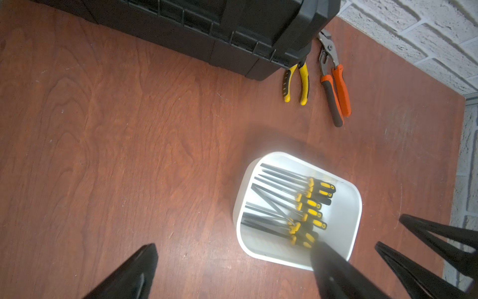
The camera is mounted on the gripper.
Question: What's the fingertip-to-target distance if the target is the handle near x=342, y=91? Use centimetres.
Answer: Close to 41.9 cm.

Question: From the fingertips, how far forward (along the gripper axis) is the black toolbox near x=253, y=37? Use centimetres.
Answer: Around 18.6 cm to go.

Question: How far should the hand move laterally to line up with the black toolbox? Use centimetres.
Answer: 2.2 cm to the right, roughly.

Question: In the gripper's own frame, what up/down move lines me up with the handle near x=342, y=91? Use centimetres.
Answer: Go 3.4 cm up.

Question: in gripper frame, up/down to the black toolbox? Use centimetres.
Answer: 11.5 cm up in the tool frame.

